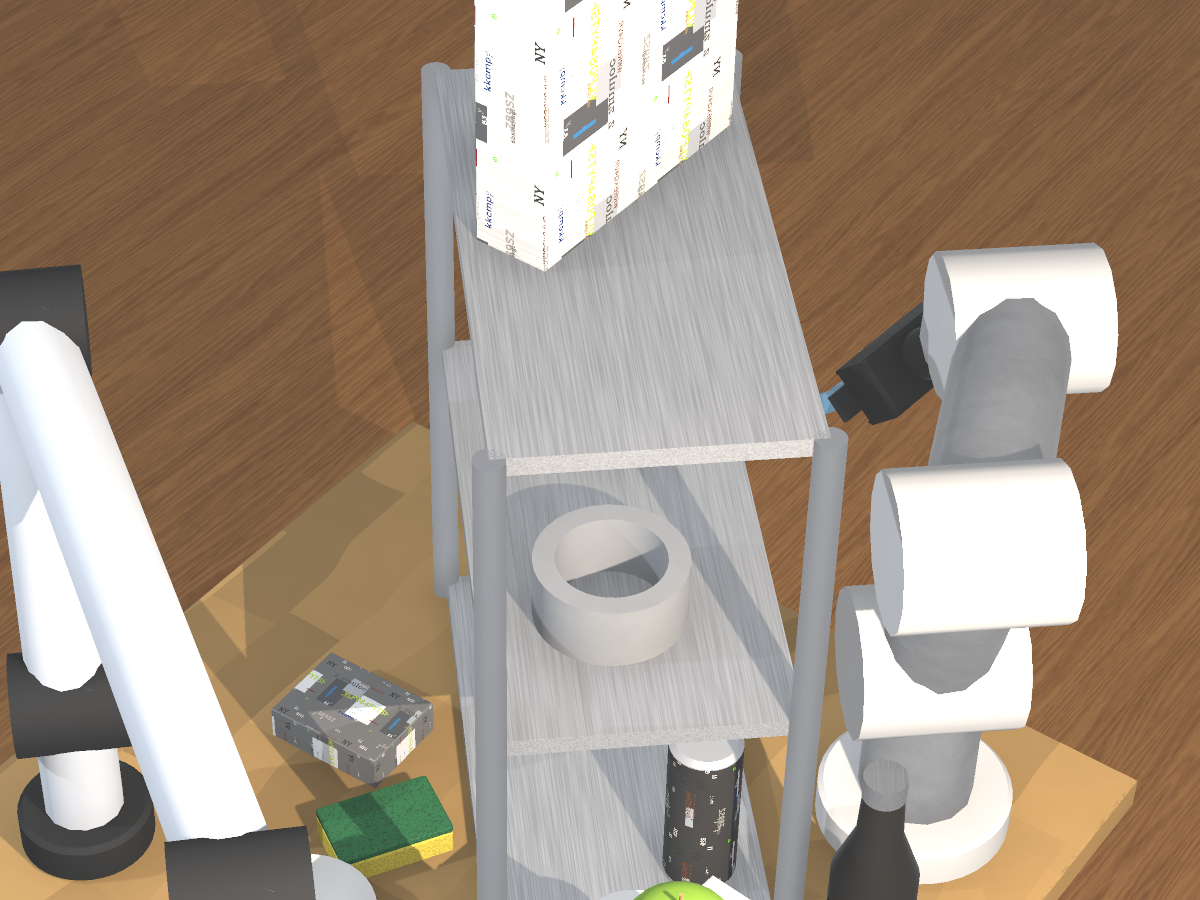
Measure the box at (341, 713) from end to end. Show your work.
Real size ≈ 10.3 cm
Opposite edges: (293, 688), (411, 750)
Size in the image = √((411 − 293)² + (750 − 688)²) = 133 px
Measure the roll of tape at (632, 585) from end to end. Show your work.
Real size ≈ 10.3 cm
Opposite edges: (532, 585), (689, 585)
Size in the image = 689 − 532 = 157 px
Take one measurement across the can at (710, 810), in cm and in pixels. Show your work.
Real size ≈ 5.3 cm
Opposite edges: (665, 809), (739, 812)
Size in the image = √((739 − 665)² + (812 − 809)²) = 74 px
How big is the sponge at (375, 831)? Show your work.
Real size ≈ 9.1 cm
Opposite edges: (325, 848), (444, 810)
Size in the image = √((444 − 325)² + (848 − 810)²) = 125 px
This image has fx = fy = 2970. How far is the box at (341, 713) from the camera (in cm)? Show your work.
Depth = focal length × real size / size in the image = 2970 × 10.3 / 133 = 230.0 cm
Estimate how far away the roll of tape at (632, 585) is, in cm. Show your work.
Depth = focal length × real size / size in the image = 2970 × 10.3 / 157 = 194.8 cm
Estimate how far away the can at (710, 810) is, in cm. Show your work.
Depth = focal length × real size / size in the image = 2970 × 5.3 / 74 = 212.7 cm
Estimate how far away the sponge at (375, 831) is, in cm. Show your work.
Depth = focal length × real size / size in the image = 2970 × 9.1 / 125 = 216.2 cm
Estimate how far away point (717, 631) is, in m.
1.986
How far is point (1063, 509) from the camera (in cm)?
189.5
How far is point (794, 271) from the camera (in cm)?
375.1
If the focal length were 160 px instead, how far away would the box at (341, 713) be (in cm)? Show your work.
Depth = focal length × real size / size in the image = 160 × 10.3 / 133 = 12.4 cm
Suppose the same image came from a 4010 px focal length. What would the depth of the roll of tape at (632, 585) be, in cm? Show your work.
Depth = focal length × real size / size in the image = 4010 × 10.3 / 157 = 263.1 cm
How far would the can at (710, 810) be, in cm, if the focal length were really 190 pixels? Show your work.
Depth = focal length × real size / size in the image = 190 × 5.3 / 74 = 13.6 cm
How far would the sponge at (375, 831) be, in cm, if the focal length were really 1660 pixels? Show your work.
Depth = focal length × real size / size in the image = 1660 × 9.1 / 125 = 120.8 cm
